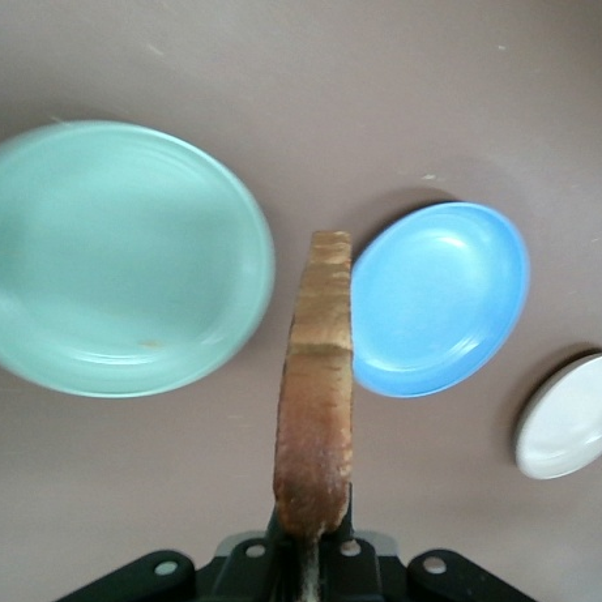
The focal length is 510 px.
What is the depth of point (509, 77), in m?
0.41
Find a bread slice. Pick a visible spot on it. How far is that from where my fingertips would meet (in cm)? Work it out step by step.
Where the fingertips would meet: at (314, 510), depth ≈ 16.4 cm
Bread slice: at (316, 379), depth ≈ 12.3 cm
Ahead = object depth - fingertip depth = 12.3 - 16.4 = -4.1 cm
Right of the fingertips ≈ 0.3 cm
Down from the fingertips ≈ -4.8 cm
Straight-line distance = √(ahead² + right² + down²) = √((-4.1)² + 0.3² + (-4.8)²) = 6.3 cm
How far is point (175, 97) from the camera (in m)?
0.33
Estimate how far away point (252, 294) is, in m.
0.40
